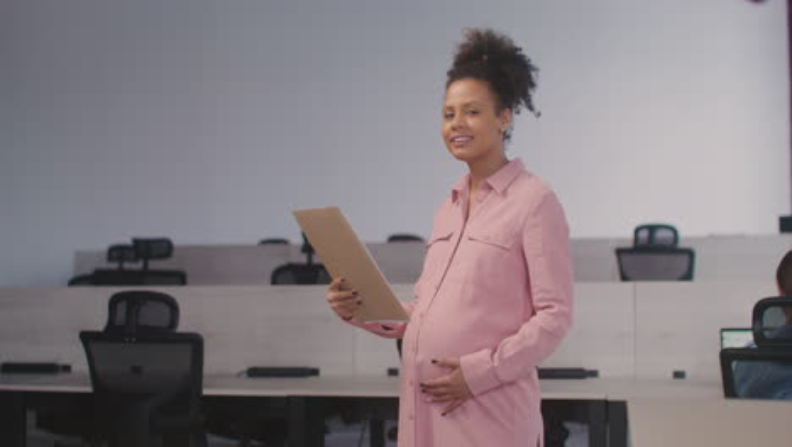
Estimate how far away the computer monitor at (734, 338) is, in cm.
304.9
